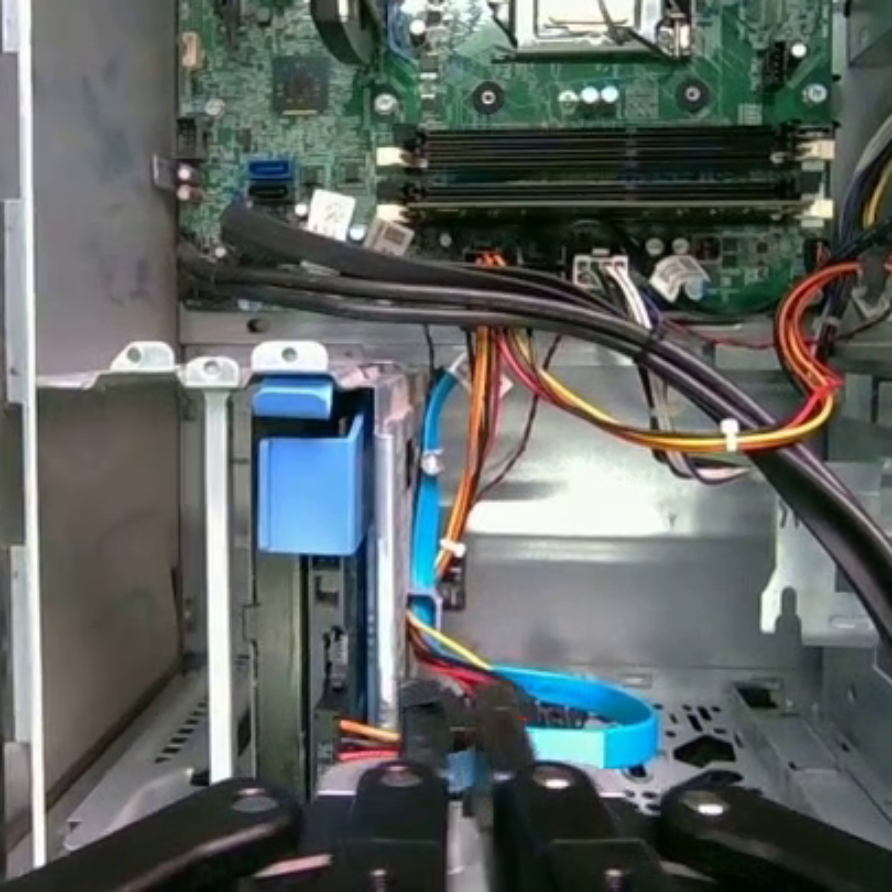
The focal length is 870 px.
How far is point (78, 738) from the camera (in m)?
0.248
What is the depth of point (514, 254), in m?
0.319
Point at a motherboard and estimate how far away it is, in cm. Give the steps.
Location: (529, 49)
Opposite edges: (179, 72), (831, 72)
Span in pixels = 831 - 179 = 652 px
Physical span ~ 24.3 cm
Distance from the camera = focal length * physical span / span in pixels = 870 * 24.3 / 652 = 32.4 cm
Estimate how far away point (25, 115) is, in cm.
18.9
